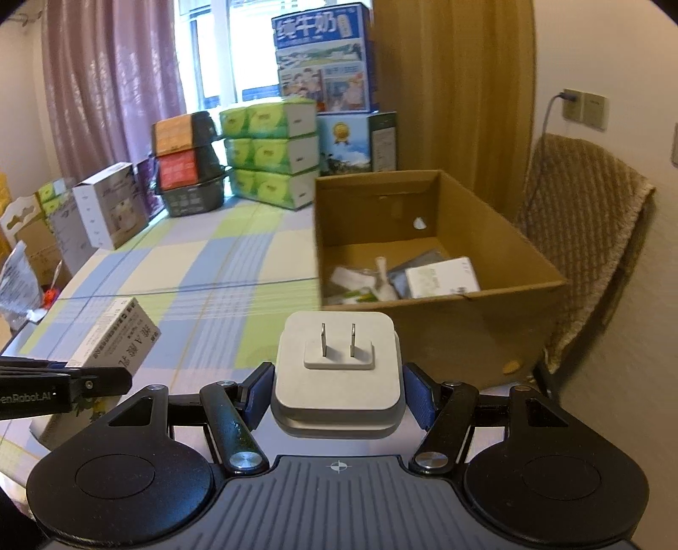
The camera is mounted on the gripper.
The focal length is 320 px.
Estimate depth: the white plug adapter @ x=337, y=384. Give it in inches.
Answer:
4.8 inches
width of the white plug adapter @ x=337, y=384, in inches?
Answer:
2.0 inches
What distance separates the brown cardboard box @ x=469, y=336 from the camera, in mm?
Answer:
244 millimeters
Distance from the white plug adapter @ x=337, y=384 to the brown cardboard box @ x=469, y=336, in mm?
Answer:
164 millimeters
